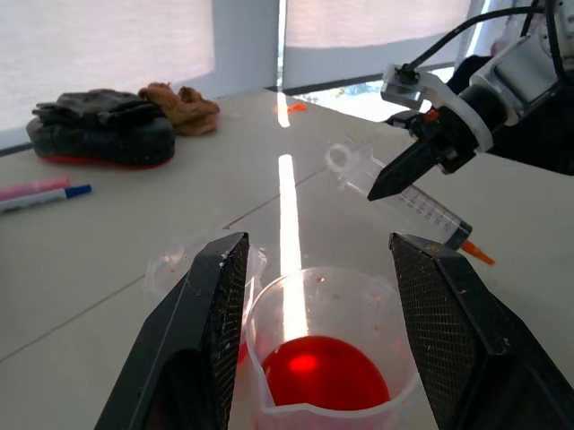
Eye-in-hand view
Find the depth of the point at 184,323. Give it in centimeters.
6.3 centimeters.
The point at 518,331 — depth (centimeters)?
Its depth is about 6.1 centimeters.
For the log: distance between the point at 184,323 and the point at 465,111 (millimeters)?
The distance is about 297 millimeters.
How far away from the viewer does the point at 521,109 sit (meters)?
The depth is 0.286 meters.
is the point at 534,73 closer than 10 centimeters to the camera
Nope.
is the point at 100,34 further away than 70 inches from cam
Nope.
